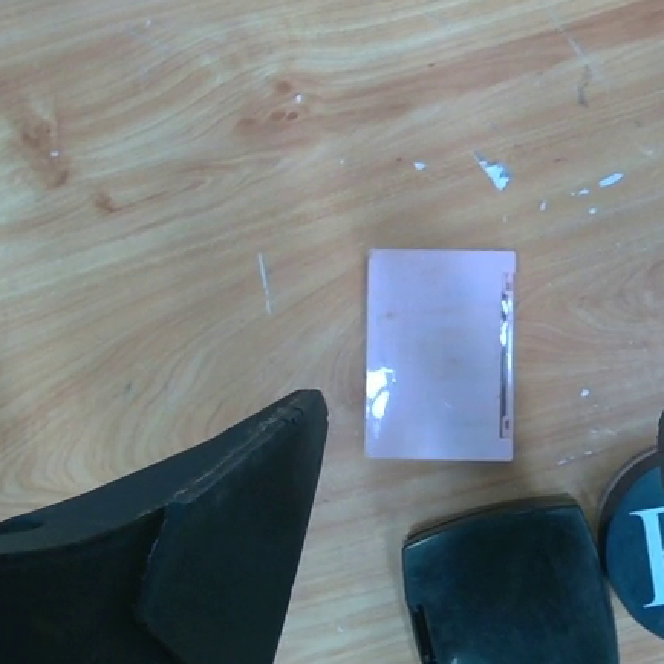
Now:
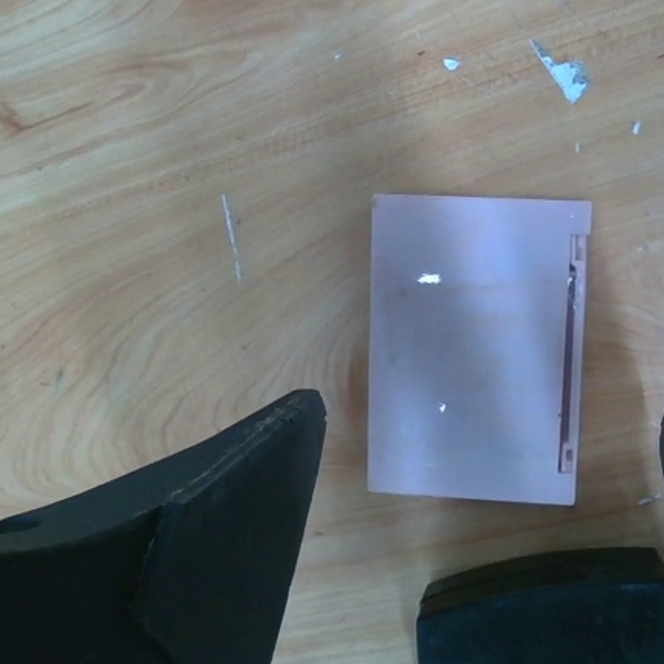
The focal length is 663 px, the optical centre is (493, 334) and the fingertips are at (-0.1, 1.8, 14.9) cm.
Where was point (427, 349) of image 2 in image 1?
[407, 355]
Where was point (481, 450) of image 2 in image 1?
[443, 425]
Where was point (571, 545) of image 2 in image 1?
[512, 496]
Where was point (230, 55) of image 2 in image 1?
[267, 160]
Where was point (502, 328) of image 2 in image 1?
[457, 338]
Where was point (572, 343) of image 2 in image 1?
[506, 349]
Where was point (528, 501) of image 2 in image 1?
[478, 459]
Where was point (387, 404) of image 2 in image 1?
[379, 395]
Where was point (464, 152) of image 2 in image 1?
[429, 222]
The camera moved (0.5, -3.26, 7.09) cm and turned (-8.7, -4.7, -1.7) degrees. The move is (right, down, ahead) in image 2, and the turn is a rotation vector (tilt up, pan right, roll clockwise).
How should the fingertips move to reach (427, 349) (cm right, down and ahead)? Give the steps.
Same point in image 1: (407, 355)
Lens distortion: small
Corrected for the turn = (407, 355) rotated by (8.7, 4.7, 1.7) degrees = (462, 252)
Disparity in y = 252 - 349 = -97 px
Pixels from centre = 252 - 334 = -82 px
Depth = (focal length * move down - pixels from centre * move ahead) / disparity = (663 * (-3.26) - (-82) * 7.09) / (-97) = (-2161.38 - (-581.38)) / (-97) = -1580 / (-97) = 16.3 cm
Right of the camera = (x - centre x) * depth / focal length = (427 - 493) * 16.3 / 663 = -1.6 cm
Down from the camera = (y - centre y) * depth / focal length = (349 - 334) * 16.3 / 663 = 0.4 cm
From the fingertips = (right, down, depth) - fingertips = (-1.6, 0.4, 16.3) - (-0.1, 1.8, 14.9) = (-1.5, -1.4, 1.4) cm
Between the fingers? no
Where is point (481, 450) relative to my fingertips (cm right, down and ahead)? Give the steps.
Same point in image 1: (443, 425)
Lens distortion: small
Corrected for the turn = (443, 425) rotated by (8.7, 4.7, 1.7) degrees = (497, 323)
Disparity in y = 323 - 450 = -127 px
Pixels from centre = 323 - 334 = -11 px
Depth = (focal length * move down - pixels from centre * move ahead) / disparity = (663 * (-3.26) - (-11) * 7.09) / (-127) = (-2161.38 - (-77.99)) / (-127) = -2083.39 / (-127) = 16.4 cm
Right of the camera = (x - centre x) * depth / focal length = (481 - 493) * 16.4 / 663 = -0.3 cm
Down from the camera = (y - centre y) * depth / focal length = (450 - 334) * 16.4 / 663 = 2.9 cm
From the fingertips = (right, down, depth) - fingertips = (-0.3, 2.9, 16.4) - (-0.1, 1.8, 14.9) = (-0.2, 1.1, 1.5) cm
Between the fingers? maybe
